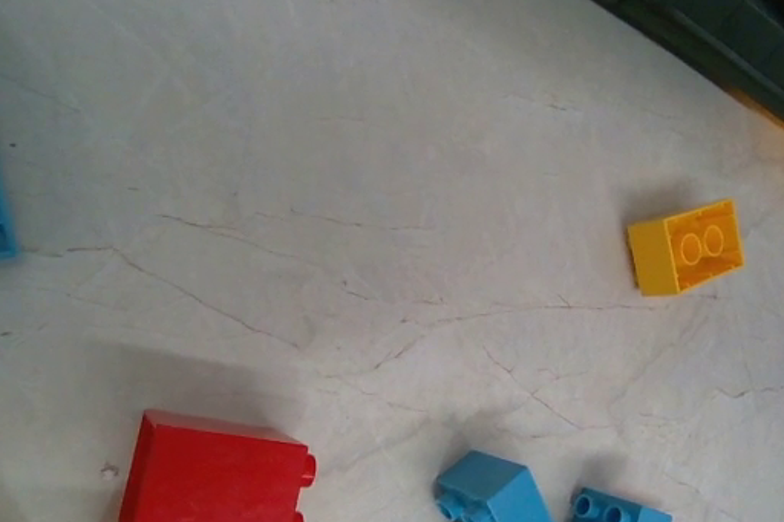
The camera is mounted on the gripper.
Query: Looking at the gripper camera image, is the yellow lego @ 680,251 wider than 7 centimeters?
Result: Nope
Query: For moving the red lego @ 209,478 to the yellow lego @ 680,251, state the direction in the image: up or down.
Result: Up
Query: Relative to the photo, should the blue lego @ 490,498 be pushed down or up so it arrives at the yellow lego @ 680,251?
Result: Up
Query: Is the red lego @ 209,478 at a smaller or larger distance from the camera than the yellow lego @ 680,251? Say closer or farther.
Result: Closer
